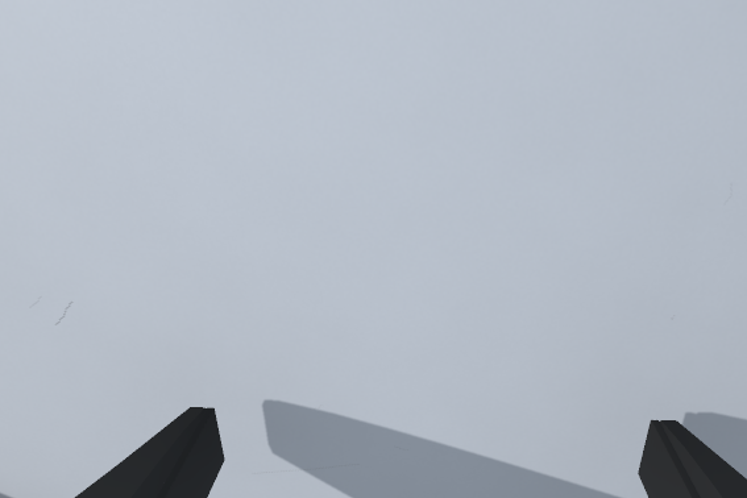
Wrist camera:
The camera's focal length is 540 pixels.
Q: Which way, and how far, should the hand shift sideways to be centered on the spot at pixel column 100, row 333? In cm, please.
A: 7.5 cm to the left.
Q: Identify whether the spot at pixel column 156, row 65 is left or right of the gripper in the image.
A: Left.
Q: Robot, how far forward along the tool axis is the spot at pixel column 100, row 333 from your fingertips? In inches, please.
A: 0.4 in.
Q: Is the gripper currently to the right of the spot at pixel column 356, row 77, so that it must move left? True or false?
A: True.
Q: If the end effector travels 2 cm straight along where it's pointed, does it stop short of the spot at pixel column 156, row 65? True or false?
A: False.
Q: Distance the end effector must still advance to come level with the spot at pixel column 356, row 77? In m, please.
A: 0.009 m.
